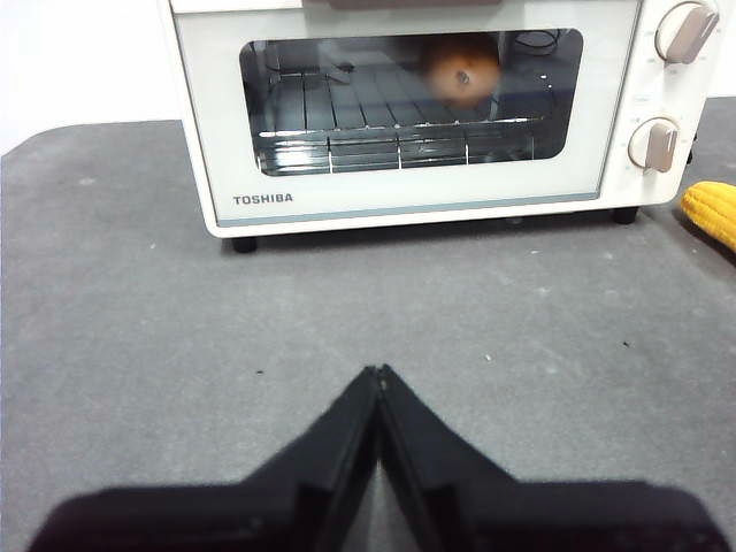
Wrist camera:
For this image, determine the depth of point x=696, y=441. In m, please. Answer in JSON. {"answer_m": 0.253}
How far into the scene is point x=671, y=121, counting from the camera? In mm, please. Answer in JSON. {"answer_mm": 371}
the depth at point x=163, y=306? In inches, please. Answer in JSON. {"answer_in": 13.8}
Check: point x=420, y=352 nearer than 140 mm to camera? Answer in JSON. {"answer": false}
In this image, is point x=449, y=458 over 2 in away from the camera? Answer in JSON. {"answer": true}
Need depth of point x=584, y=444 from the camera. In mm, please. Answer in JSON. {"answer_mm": 252}
